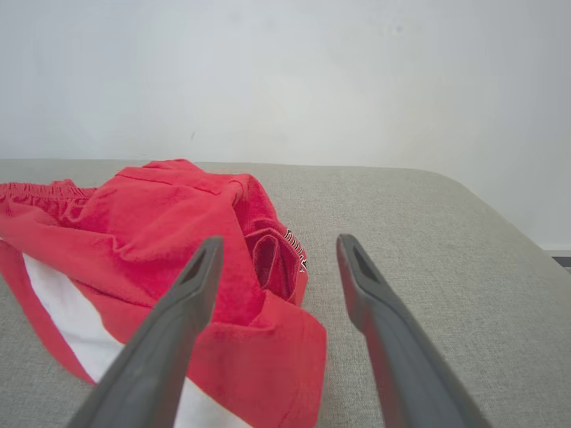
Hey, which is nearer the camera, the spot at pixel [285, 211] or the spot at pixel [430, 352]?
The spot at pixel [430, 352]
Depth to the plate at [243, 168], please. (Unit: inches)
I don't see a plate.
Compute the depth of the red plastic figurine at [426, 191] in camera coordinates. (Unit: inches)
I can't find the red plastic figurine in this picture.
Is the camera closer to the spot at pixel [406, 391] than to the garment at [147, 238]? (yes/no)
Yes
